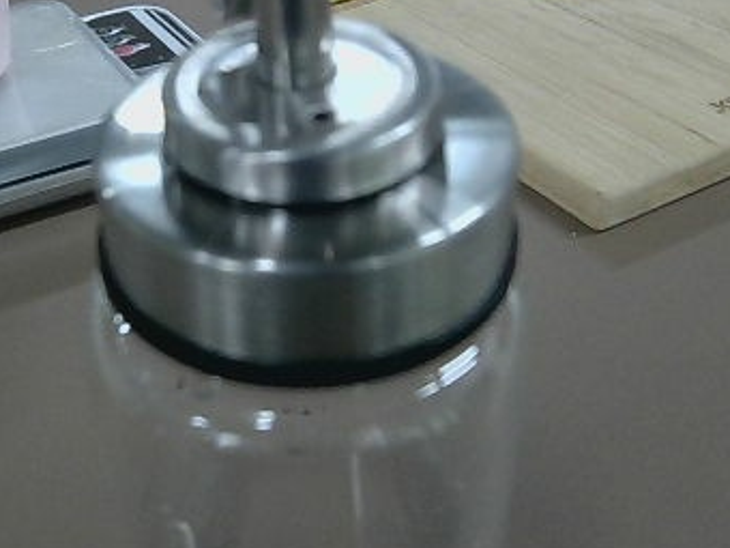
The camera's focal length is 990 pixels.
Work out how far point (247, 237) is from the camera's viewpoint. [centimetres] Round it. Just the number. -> 10
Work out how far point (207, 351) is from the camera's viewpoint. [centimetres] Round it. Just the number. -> 11
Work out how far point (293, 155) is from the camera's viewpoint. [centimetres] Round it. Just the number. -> 10
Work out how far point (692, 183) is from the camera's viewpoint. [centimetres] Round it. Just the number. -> 40
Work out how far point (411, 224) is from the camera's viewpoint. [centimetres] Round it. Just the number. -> 11
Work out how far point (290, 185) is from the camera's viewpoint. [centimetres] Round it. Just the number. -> 10
